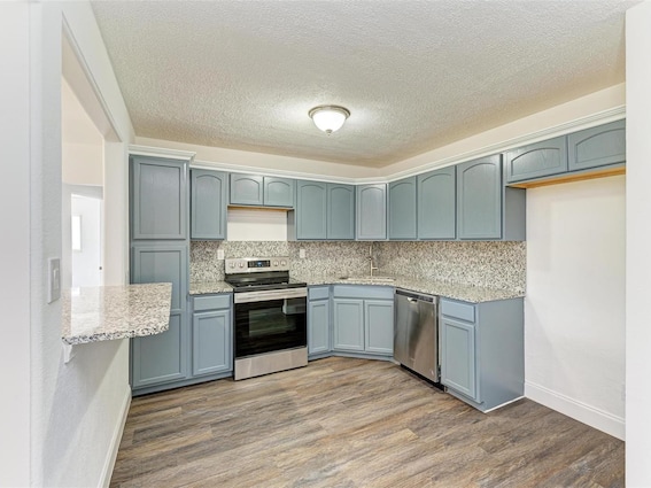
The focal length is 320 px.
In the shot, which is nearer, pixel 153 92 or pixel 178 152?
pixel 153 92

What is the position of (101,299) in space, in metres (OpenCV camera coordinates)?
(-1.19, 0.29, 1.75)

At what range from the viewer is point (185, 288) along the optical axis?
3093mm

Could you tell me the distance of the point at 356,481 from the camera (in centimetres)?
189

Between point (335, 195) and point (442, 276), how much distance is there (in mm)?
1635

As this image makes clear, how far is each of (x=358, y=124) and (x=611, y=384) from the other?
292cm

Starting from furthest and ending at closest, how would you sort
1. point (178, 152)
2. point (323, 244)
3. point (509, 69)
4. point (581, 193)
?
point (323, 244) > point (178, 152) > point (581, 193) > point (509, 69)

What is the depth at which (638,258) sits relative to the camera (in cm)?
153

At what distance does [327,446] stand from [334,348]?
162cm

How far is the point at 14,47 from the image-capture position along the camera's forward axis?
0.93 meters

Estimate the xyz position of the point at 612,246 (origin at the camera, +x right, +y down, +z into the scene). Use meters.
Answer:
(2.11, 0.02, 2.31)

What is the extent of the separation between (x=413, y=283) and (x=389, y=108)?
1.88 meters

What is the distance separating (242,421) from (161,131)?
2.81 meters

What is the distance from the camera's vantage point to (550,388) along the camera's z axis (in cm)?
271

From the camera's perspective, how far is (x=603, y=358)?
7.84 feet

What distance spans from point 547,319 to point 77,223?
6.15 m

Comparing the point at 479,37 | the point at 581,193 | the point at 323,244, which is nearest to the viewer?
the point at 479,37

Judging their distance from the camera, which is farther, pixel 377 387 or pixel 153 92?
pixel 377 387

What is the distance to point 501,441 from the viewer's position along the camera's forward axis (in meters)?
2.24

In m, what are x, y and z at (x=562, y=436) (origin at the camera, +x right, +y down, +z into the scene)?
(1.71, 1.39, 2.28)

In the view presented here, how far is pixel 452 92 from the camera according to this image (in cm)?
240

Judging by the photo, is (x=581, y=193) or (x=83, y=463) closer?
(x=83, y=463)

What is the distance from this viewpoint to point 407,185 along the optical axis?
12.4 feet
